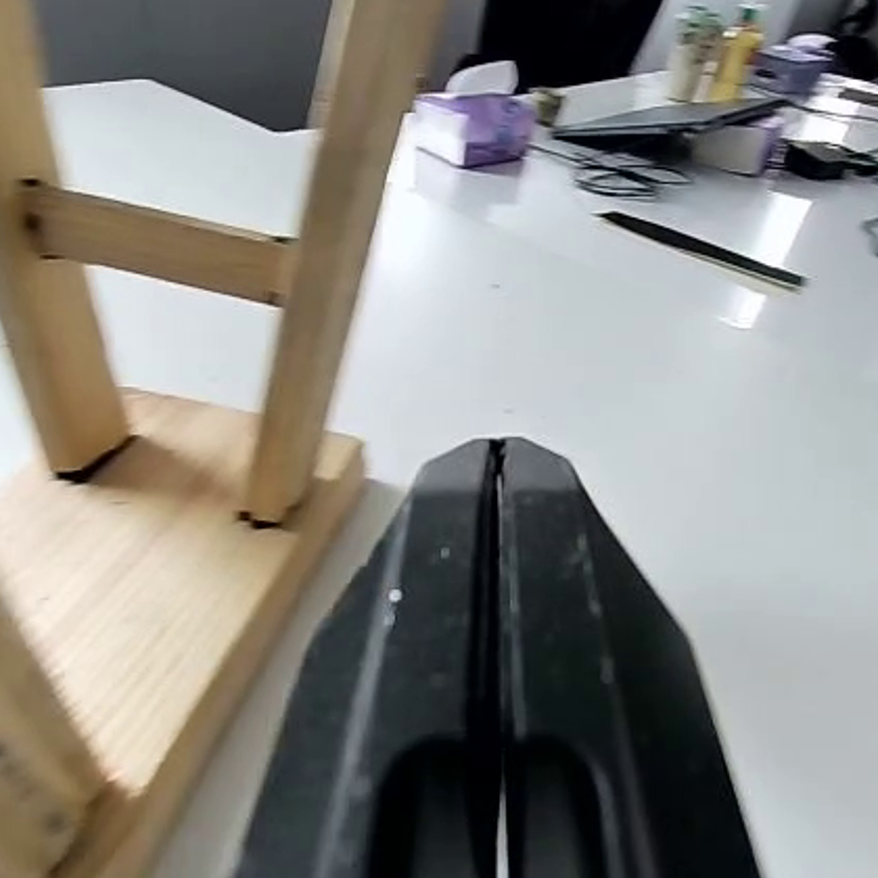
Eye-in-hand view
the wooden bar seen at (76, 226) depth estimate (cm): 20.1
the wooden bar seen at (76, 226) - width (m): 0.020
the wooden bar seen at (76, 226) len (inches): 3.3
